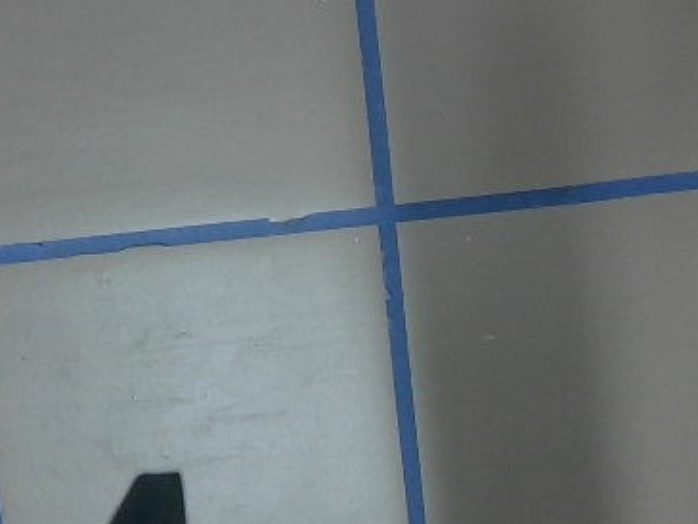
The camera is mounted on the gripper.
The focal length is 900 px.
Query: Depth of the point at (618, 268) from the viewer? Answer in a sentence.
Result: Seen from the camera, the point at (618, 268) lies at a depth of 48.3 cm.
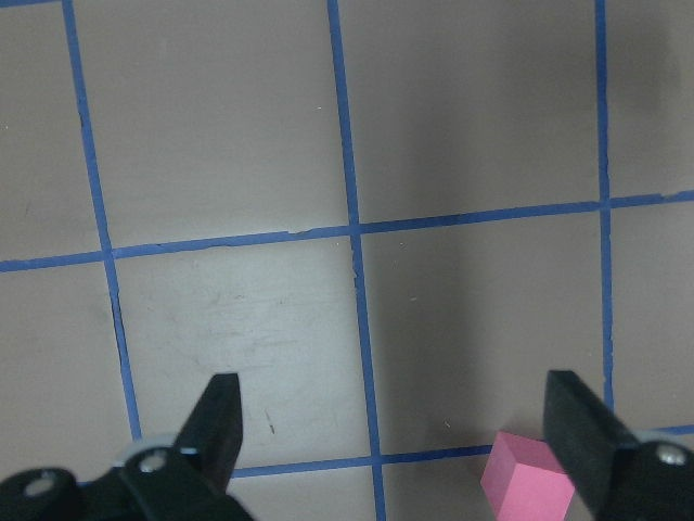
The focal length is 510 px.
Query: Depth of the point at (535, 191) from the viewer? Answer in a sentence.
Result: Seen from the camera, the point at (535, 191) lies at a depth of 48.2 cm.
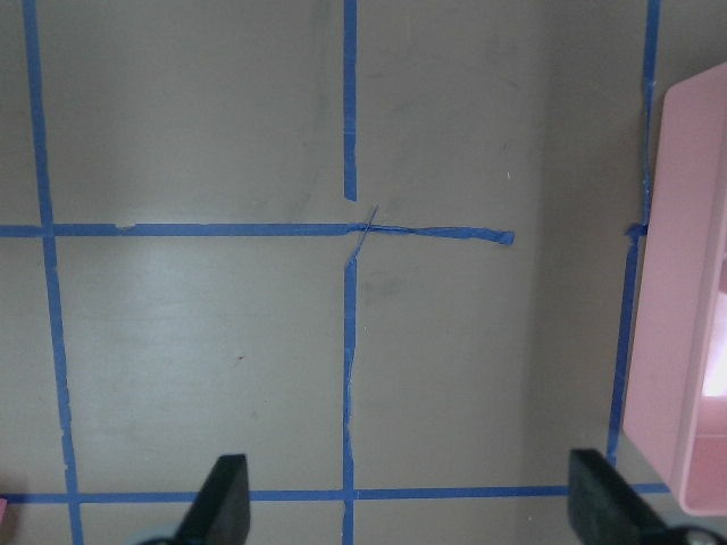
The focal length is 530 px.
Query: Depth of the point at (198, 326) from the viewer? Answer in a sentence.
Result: Seen from the camera, the point at (198, 326) lies at a depth of 44.2 cm.
